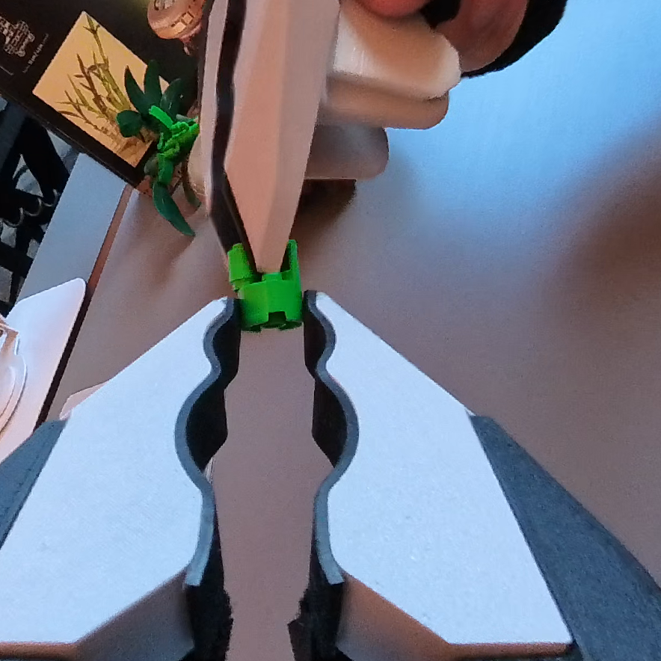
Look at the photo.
measured distance the surface at (48, 28) to the surface at (603, 1):
33 centimeters
measured distance the surface at (274, 88) to the surface at (625, 318):
14 centimeters
measured distance the surface at (488, 618) to the surface at (286, 421):
22 centimeters
closest between the surface at (274, 88) and the surface at (603, 1):
the surface at (274, 88)
the surface at (625, 318) camera distance:
21 centimeters
closest to lens, the surface at (488, 618) or the surface at (48, 28):
the surface at (488, 618)
the surface at (286, 421) depth (from camera):
28 centimeters
the surface at (63, 66) camera distance:
40 centimeters
